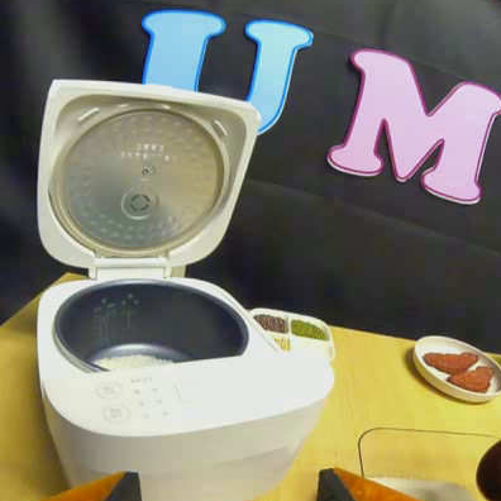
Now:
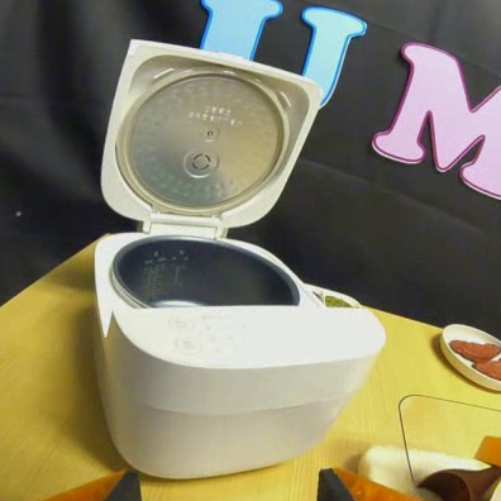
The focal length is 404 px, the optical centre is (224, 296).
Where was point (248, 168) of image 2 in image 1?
[190, 204]
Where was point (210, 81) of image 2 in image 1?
[139, 117]
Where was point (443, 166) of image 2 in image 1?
[403, 175]
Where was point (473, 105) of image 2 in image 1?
[429, 109]
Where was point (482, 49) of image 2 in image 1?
[435, 49]
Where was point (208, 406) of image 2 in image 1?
[150, 467]
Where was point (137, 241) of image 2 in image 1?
[81, 290]
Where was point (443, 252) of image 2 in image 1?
[410, 263]
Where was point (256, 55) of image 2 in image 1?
[200, 76]
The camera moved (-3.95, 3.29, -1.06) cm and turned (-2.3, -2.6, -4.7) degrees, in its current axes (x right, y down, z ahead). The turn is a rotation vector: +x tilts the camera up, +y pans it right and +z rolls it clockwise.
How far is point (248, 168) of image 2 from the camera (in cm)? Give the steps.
Match in image 1: (190, 204)
Lens distortion: too large to triangulate
Depth by eye ≈ 48.7 cm
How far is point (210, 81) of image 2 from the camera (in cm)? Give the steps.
Match in image 1: (139, 117)
Lens distortion: too large to triangulate
Depth by eye ≈ 38.8 cm
